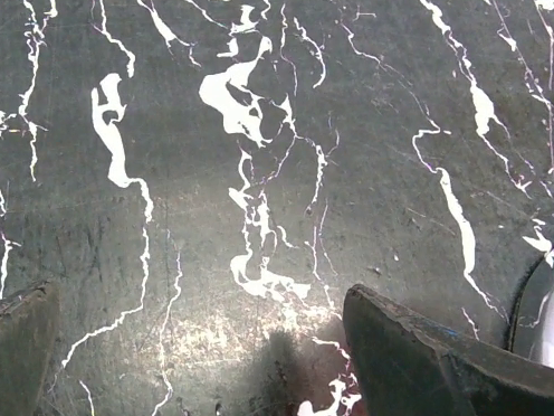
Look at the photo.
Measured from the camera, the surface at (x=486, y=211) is 22.7 cm away.
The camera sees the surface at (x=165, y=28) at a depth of 21.5 cm.
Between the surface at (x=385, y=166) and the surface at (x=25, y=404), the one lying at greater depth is the surface at (x=385, y=166).
